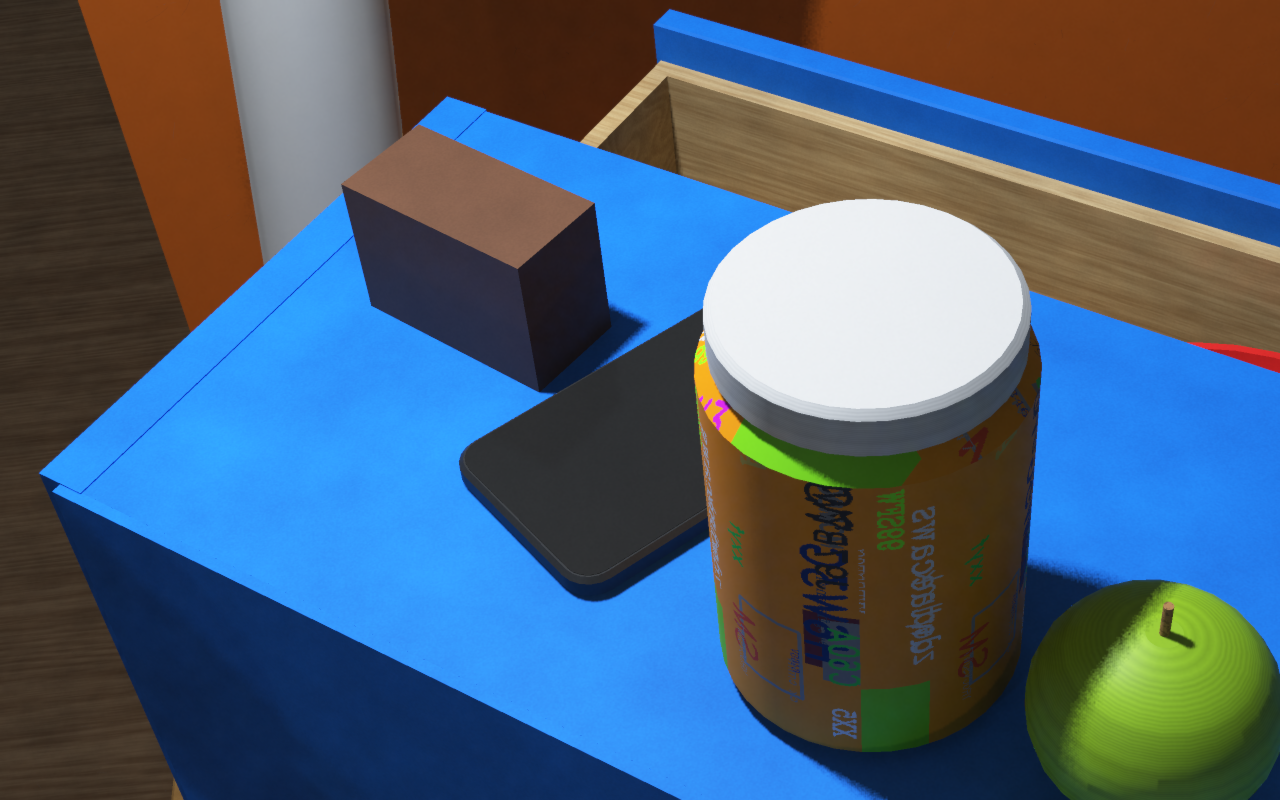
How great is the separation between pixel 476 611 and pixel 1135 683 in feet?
0.630

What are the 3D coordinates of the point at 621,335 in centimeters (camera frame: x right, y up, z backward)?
(-0.6, 2.1, -64.4)

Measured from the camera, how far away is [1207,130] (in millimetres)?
1442

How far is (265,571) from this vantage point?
0.586 m

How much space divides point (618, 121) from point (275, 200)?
28.7 centimetres

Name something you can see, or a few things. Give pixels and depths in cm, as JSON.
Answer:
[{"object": "jar", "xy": [869, 469], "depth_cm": 44.5}]

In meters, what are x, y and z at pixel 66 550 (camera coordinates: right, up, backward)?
(-0.673, -0.177, -2.348)

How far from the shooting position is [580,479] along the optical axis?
1.935 ft

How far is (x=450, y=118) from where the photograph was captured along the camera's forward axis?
734 mm

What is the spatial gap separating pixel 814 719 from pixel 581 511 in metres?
0.105

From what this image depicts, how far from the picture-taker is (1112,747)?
0.466 m

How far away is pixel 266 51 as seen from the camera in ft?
3.135

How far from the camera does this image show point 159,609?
63.1 centimetres

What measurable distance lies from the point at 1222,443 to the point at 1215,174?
15.2 cm

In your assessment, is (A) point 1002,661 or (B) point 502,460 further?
(B) point 502,460

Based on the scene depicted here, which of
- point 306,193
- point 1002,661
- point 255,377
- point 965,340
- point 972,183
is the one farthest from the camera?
point 306,193

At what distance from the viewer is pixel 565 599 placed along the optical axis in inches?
22.39

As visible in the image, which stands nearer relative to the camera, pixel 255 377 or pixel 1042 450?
pixel 1042 450
